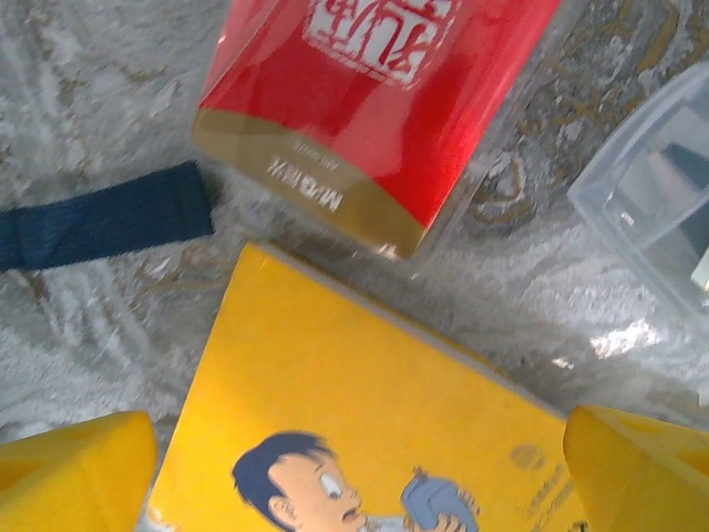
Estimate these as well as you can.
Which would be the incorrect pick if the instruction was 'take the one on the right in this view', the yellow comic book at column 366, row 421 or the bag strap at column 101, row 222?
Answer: the bag strap
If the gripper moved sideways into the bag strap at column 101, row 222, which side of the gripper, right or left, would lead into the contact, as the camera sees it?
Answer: left
